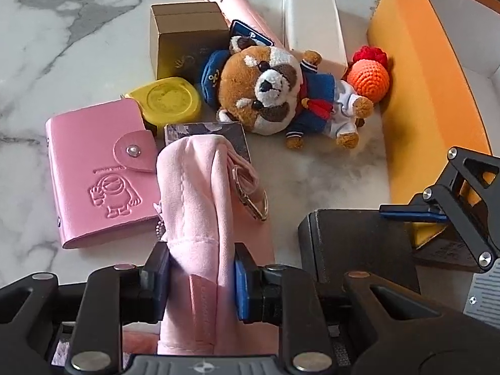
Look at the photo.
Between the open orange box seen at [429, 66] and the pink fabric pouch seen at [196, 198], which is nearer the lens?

the pink fabric pouch

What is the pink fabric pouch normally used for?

It is normally used for holding small items such as pens.

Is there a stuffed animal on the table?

Yes, there is.

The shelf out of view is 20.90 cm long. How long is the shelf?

The shelf is 20.90 cm long.

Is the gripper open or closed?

Partly open, around a pouch.

